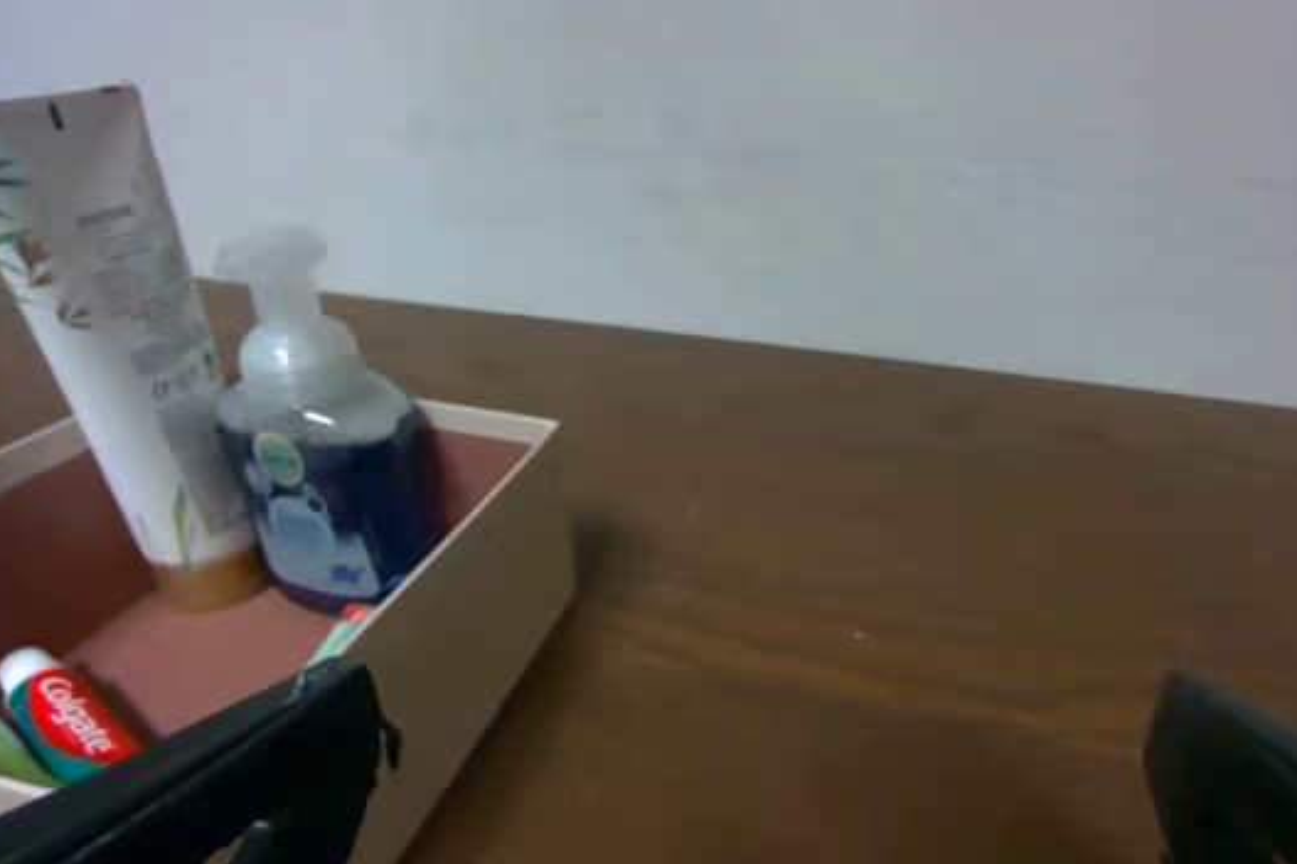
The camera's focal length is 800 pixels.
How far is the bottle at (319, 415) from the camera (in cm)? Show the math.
Real size ≈ 6.9 cm
Edges: (225, 451), (397, 386)
Size in the image = √((397 - 225)² + (451 - 386)²) = 184 px
Depth = focal length × real size / size in the image = 800 × 6.9 / 184 = 30.0 cm
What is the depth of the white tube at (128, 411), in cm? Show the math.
Real size ≈ 20.0 cm
Edges: (34, 99), (187, 603)
Size in the image = √((187 - 34)² + (603 - 99)²) = 527 px
Depth = focal length × real size / size in the image = 800 × 20.0 / 527 = 30.4 cm
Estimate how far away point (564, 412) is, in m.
0.525
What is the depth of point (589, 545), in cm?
40.4
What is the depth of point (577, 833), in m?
0.267
